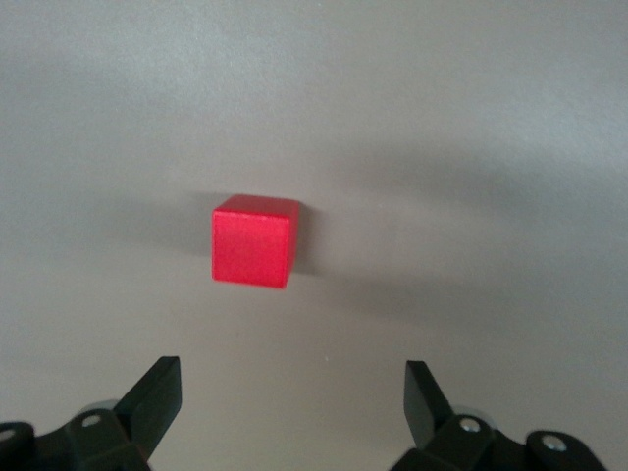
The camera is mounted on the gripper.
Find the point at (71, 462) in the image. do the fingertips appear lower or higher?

higher

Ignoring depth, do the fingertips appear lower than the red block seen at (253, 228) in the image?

yes

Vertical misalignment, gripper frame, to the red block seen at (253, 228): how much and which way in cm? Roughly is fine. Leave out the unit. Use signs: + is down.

-6

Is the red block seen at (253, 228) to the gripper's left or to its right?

left

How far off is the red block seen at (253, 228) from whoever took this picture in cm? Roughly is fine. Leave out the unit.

23

